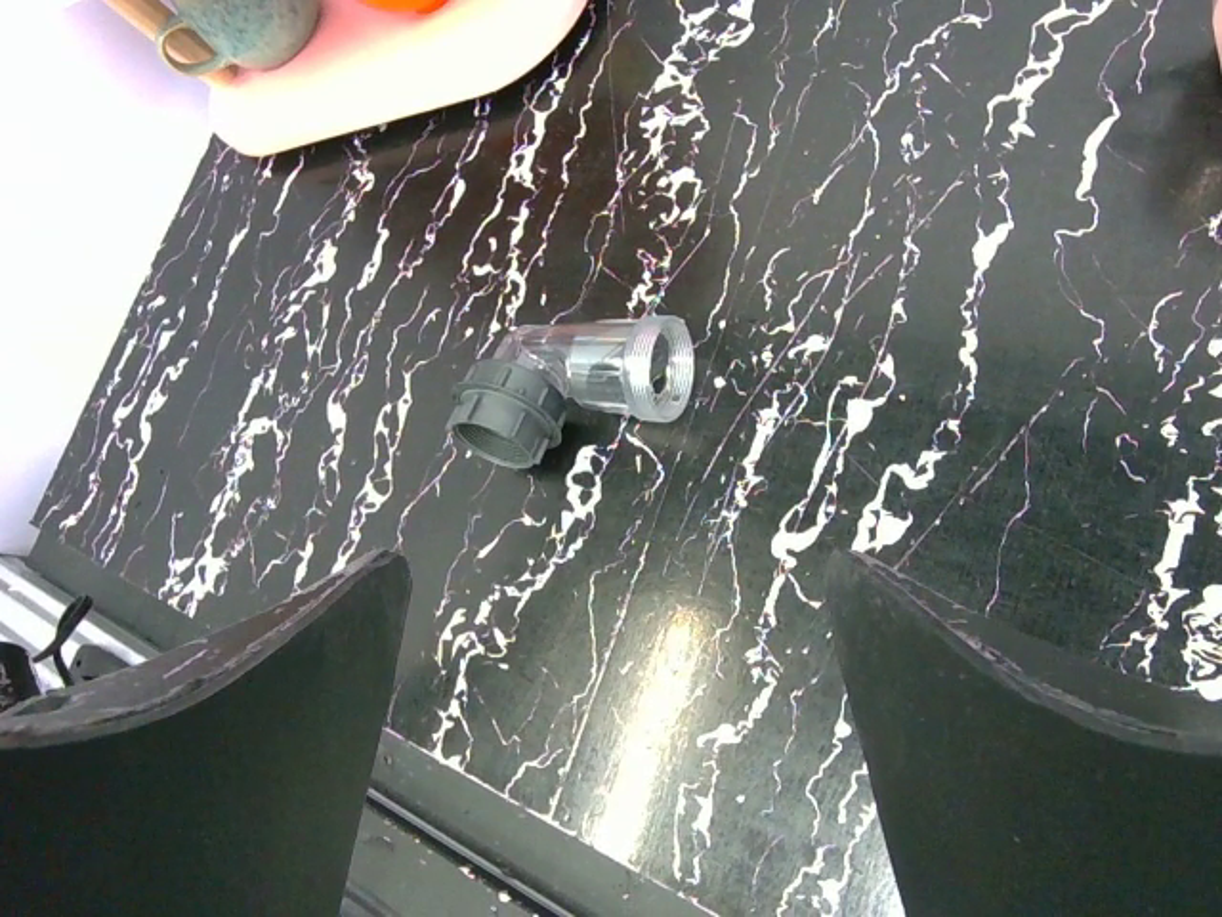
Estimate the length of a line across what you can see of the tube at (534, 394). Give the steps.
Real size ≈ 14.4 cm
Opposite edges: (446, 424), (691, 342)
Size in the image = √((691 − 446)² + (424 − 342)²) = 258 px
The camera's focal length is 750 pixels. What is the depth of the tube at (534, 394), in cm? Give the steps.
Distance from the camera = focal length × real size / size in the image = 750 × 14.4 / 258 = 41.9 cm
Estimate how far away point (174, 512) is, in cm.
59.1
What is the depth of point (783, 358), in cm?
41.2
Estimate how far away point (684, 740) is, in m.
0.377
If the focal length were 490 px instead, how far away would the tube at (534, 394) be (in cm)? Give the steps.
Distance from the camera = focal length × real size / size in the image = 490 × 14.4 / 258 = 27.3 cm
